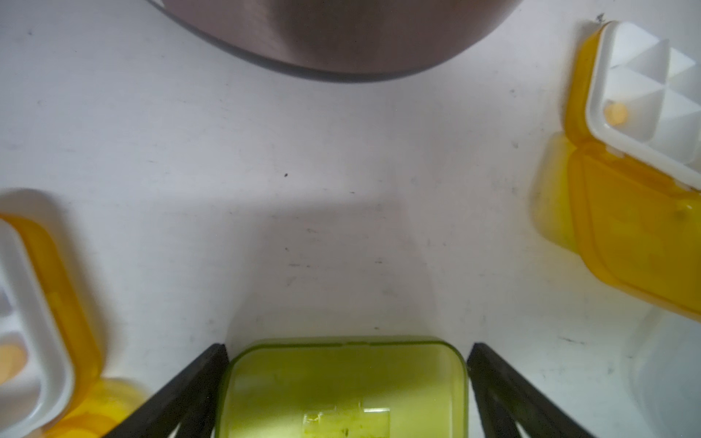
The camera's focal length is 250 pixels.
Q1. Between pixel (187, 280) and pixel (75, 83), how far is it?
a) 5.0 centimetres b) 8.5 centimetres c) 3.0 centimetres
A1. b) 8.5 centimetres

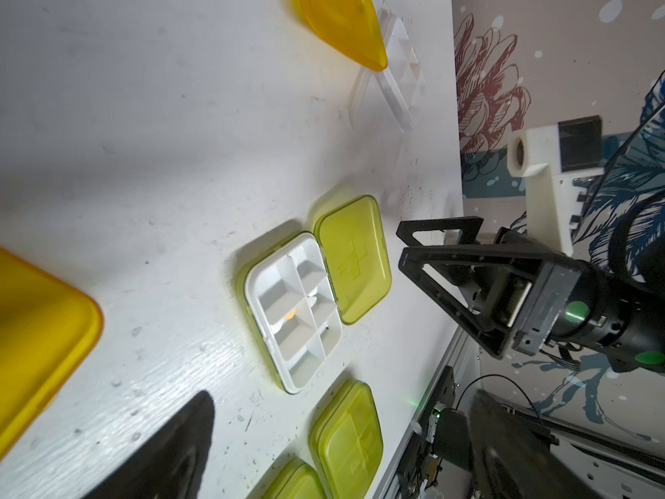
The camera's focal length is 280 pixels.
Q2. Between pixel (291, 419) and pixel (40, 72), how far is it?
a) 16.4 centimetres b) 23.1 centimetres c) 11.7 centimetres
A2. b) 23.1 centimetres

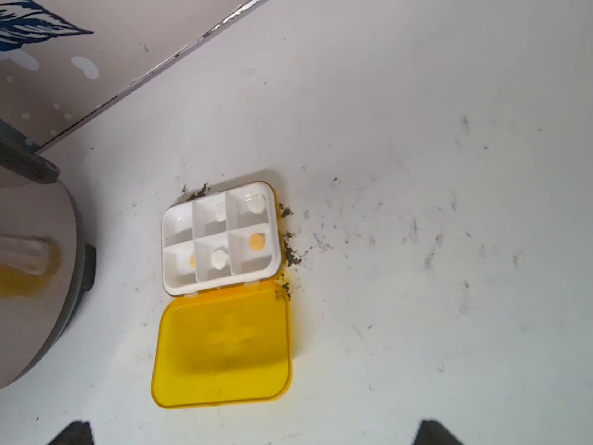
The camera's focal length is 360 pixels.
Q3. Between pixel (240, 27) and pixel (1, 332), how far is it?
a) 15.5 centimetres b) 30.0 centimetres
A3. b) 30.0 centimetres

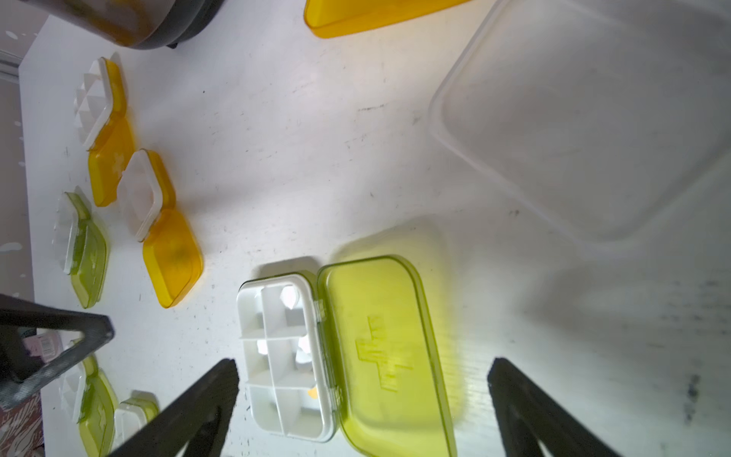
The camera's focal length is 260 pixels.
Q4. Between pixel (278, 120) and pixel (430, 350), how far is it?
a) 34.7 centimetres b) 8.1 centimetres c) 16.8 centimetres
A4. c) 16.8 centimetres

